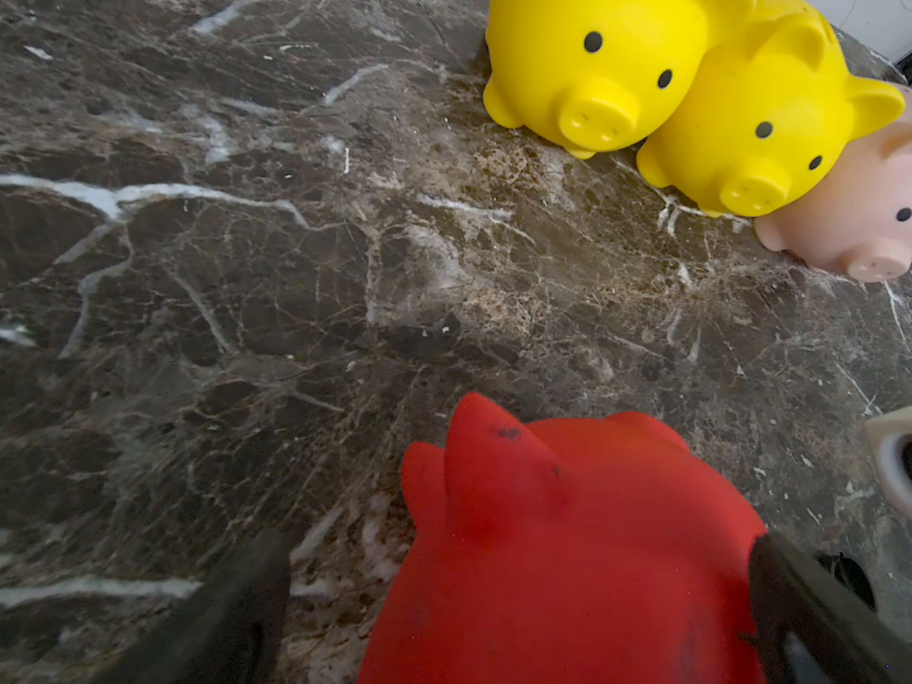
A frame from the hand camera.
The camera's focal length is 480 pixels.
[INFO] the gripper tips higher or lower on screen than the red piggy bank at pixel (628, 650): higher
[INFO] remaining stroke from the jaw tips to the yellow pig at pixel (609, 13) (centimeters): 15
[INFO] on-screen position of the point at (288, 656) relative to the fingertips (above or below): below
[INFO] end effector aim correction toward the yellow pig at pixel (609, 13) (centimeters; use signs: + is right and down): [+4, -9]
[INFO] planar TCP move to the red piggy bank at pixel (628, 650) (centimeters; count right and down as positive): [+2, +0]
